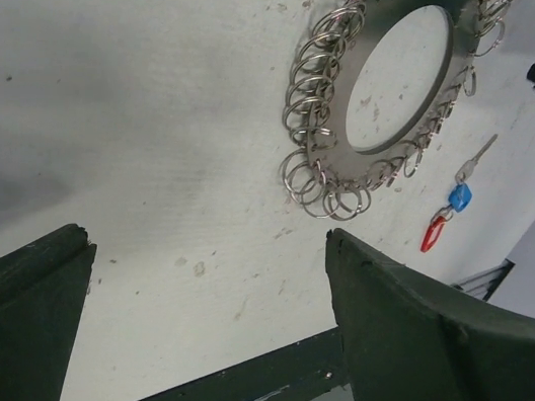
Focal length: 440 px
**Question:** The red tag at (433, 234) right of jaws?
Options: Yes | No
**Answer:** Yes

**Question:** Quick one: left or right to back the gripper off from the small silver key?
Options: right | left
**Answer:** left

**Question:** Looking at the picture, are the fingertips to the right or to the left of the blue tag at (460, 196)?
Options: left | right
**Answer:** left

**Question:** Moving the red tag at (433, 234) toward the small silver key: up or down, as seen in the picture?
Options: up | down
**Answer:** up

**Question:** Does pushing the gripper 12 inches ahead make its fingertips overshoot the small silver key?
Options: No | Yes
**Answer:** Yes

